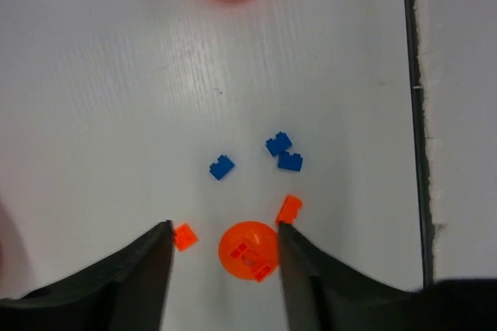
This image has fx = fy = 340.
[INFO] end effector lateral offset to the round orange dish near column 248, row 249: right: 1.4cm
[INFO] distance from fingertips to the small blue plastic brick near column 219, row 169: 9.3cm
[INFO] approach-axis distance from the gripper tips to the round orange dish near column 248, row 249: 4.3cm
